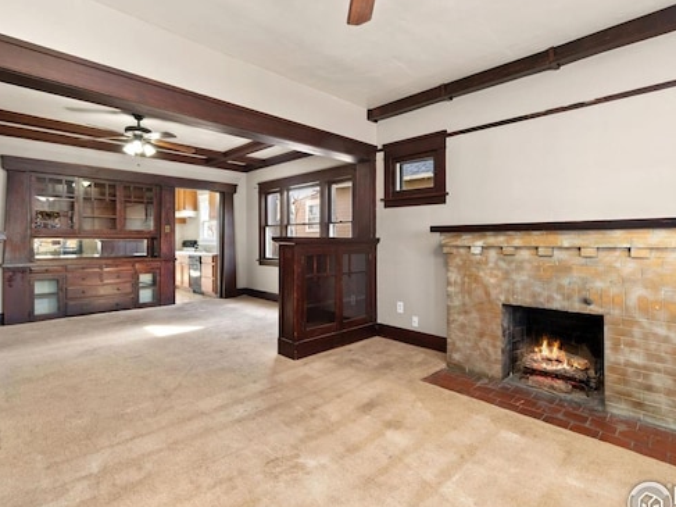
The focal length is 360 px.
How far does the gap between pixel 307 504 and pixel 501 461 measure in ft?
3.53

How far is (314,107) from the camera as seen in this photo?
12.5ft

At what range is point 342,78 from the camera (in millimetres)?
3587

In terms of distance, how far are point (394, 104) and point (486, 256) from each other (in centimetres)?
212

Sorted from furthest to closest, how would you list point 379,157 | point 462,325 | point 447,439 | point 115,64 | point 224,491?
point 379,157 > point 462,325 > point 115,64 > point 447,439 > point 224,491

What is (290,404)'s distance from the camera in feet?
8.68

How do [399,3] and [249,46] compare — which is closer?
[399,3]

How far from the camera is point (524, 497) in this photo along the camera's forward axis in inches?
64.7

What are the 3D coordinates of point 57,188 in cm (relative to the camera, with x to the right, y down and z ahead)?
(-433, -101, 579)

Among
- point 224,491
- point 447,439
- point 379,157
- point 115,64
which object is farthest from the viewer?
point 379,157

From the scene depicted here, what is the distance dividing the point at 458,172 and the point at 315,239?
166cm

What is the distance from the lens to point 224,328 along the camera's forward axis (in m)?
4.93

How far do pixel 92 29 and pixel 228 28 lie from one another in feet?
2.91

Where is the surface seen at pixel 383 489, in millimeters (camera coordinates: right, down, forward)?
(228, 1147, 1726)

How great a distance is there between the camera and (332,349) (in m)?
3.96

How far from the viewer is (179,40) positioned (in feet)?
9.50

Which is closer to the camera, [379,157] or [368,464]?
[368,464]

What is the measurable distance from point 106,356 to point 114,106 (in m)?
2.49

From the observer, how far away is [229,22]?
2700mm

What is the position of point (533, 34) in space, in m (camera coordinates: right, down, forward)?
(1.54, -1.71, 2.74)

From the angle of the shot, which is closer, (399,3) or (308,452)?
(308,452)

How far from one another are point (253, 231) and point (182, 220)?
3.51 m

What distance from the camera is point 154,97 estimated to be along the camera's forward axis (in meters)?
2.75
